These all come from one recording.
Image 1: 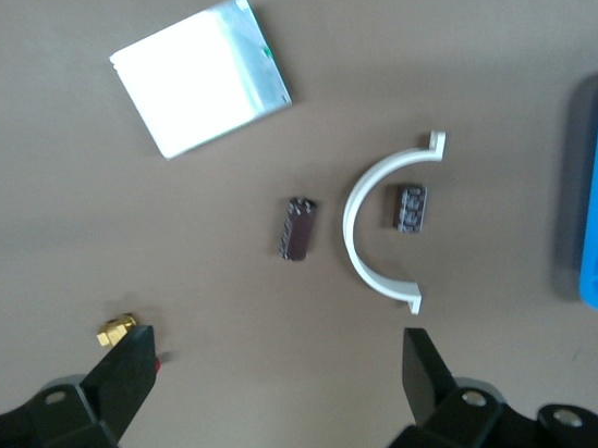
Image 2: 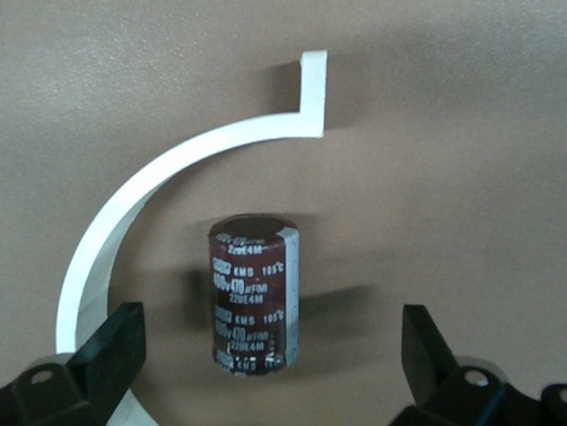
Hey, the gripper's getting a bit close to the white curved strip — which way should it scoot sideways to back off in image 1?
left

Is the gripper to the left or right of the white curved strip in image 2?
right

